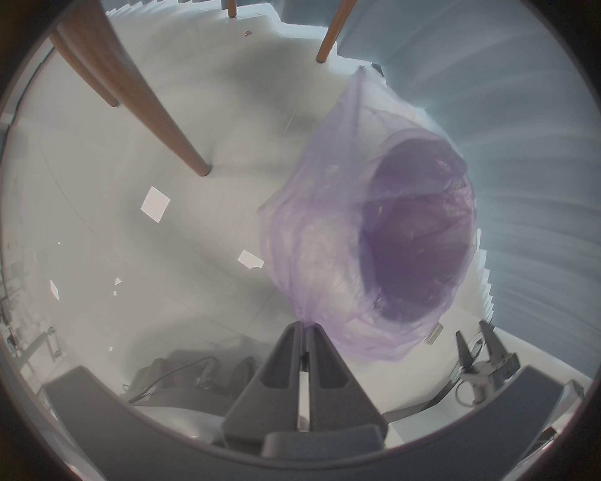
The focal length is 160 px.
Question: From the camera, how far is the spot at x=237, y=214?
Answer: ~12.7 inches

Question: Measure the straight-line distance from the spot at x=230, y=326 to the spot at x=237, y=214.
Answer: ~10.8 inches

Question: So how far away from us is the spot at x=235, y=254 in this picture?
Answer: ~13.2 inches

Question: Depth of the spot at x=230, y=326 from the viewer?
Answer: ~14.2 inches

Question: From the viewpoint of this shot, is the spot at x=248, y=336 under 33 inches away? Answer yes or no.
Answer: yes

Question: What is the distance between the spot at x=155, y=236 and the spot at x=248, y=336, measured point to point?
Answer: ~13.0 inches

